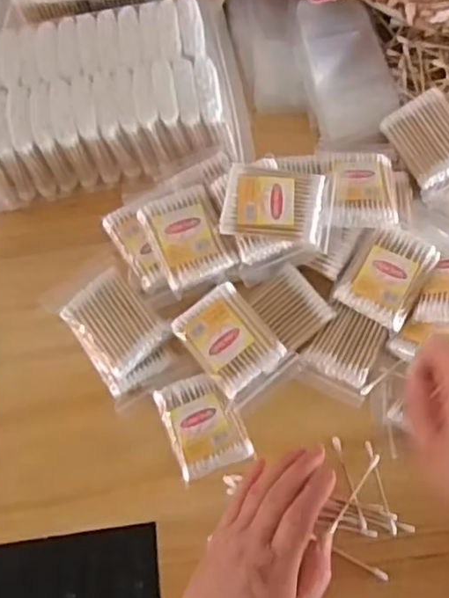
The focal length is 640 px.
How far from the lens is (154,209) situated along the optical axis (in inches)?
20.38

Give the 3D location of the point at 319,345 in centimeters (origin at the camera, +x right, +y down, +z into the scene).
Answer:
(7.5, 3.7, 50.7)

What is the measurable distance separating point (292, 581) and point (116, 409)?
7.50 inches

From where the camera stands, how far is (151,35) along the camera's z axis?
53.8 cm

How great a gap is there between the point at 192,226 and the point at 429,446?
24.6 cm

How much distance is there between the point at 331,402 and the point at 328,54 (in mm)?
303

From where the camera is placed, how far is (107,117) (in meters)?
0.515

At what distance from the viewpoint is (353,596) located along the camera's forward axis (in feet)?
1.508

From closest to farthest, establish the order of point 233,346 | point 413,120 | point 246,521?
point 246,521
point 233,346
point 413,120

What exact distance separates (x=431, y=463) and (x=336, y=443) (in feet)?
0.383

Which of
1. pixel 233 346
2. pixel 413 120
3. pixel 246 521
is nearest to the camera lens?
pixel 246 521

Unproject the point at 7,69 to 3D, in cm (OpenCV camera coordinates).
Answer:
(-17.3, -18.3, 54.1)

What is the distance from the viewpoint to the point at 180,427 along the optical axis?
493 mm

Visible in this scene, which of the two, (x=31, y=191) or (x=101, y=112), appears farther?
(x=31, y=191)

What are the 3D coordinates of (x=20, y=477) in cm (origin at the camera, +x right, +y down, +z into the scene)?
(-16.1, 14.2, 51.5)

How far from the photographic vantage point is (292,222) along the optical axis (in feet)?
1.617

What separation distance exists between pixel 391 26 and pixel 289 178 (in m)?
0.200

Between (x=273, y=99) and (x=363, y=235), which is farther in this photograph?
(x=273, y=99)

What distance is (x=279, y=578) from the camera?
41.6 centimetres

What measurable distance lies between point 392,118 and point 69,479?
40.2cm

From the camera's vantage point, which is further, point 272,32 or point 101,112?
point 272,32

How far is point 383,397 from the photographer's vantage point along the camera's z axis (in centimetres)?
50.3

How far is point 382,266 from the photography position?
1.645 ft
